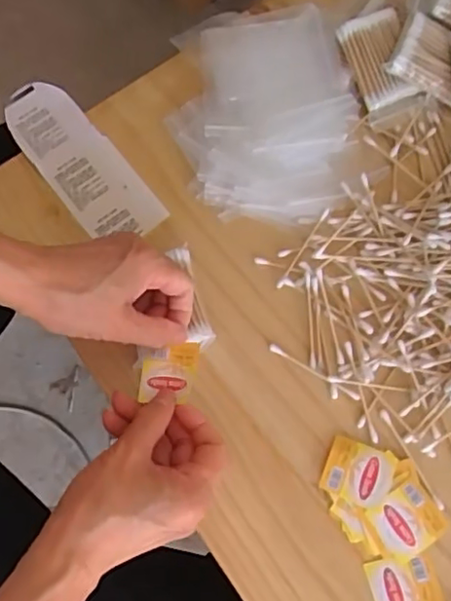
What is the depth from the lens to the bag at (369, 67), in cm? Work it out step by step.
Edges: (361, 16), (397, 104)
Real size parallel to the image plane ≈ 7.6 cm
Size in pixels = √((397 - 361)² + (104 - 16)²) = 95 px
Focal length ≈ 580 px
Depth = focal length · real size / size in pixels = 580 · 7.6 / 95 = 46.4 cm
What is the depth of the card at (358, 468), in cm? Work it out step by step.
Edges: (324, 463), (391, 486)
Real size parallel to the image plane ≈ 4.8 cm
Size in pixels = √((391 - 324)² + (486 - 463)²) = 71 px
Depth = focal length · real size / size in pixels = 580 · 4.8 / 71 = 39.2 cm
